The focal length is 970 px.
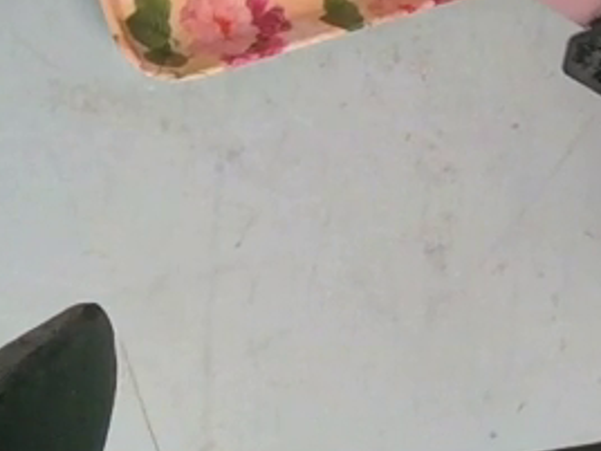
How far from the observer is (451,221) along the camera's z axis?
0.447 meters

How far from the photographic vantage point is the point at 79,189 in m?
0.369

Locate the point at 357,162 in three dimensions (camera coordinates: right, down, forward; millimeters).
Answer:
(26, -27, 420)

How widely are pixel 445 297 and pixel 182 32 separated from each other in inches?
6.86

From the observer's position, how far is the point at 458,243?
451 millimetres

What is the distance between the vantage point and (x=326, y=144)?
1.353ft

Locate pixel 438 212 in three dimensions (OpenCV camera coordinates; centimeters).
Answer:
(6.4, -0.6, 44.3)

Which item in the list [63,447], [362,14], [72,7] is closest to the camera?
[63,447]

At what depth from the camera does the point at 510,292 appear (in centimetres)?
46.9

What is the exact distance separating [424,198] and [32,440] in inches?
13.17

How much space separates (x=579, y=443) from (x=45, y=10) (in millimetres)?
344

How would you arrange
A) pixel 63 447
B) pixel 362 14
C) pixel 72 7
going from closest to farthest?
pixel 63 447
pixel 72 7
pixel 362 14

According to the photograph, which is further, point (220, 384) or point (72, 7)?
point (220, 384)

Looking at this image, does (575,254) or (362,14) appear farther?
(575,254)

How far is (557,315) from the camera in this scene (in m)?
0.485

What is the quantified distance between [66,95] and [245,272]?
101mm

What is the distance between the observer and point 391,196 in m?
0.431

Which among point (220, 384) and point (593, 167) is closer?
point (220, 384)

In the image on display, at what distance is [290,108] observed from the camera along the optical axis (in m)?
0.402

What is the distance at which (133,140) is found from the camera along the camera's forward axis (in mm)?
376

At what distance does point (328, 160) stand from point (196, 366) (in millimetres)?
102

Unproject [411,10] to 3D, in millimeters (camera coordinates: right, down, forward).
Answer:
(47, -90, 400)

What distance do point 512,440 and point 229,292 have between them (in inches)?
7.04
